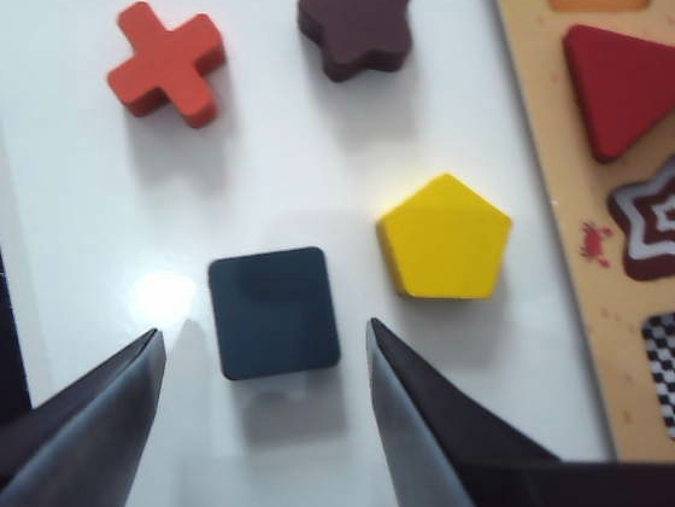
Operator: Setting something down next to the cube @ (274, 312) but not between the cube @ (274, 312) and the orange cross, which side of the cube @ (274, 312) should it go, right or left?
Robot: right
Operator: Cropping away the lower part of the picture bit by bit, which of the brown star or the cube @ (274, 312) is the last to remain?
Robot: the brown star
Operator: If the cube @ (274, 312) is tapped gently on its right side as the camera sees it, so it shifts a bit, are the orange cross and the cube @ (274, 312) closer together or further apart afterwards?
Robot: closer together
